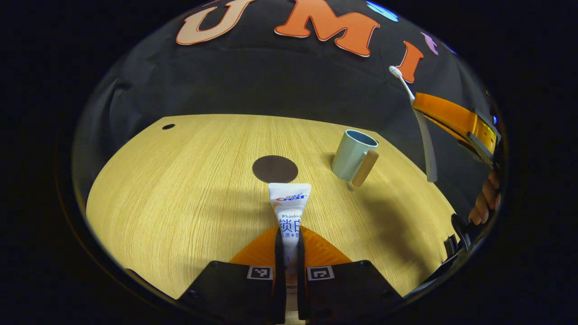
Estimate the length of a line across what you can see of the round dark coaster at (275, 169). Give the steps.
Physical size: about 10.5 cm
Edges: (252, 169), (297, 169)
Size in the image = 297 - 252 = 45 px
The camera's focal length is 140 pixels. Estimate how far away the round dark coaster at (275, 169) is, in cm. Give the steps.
Distance = focal length * physical size / size in the image = 140 * 10.5 / 45 = 32.7 cm
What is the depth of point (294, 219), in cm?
13.3
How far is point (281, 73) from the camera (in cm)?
41.6
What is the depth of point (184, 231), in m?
0.162
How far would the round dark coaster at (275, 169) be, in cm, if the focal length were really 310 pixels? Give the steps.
Distance = focal length * physical size / size in the image = 310 * 10.5 / 45 = 72.3 cm
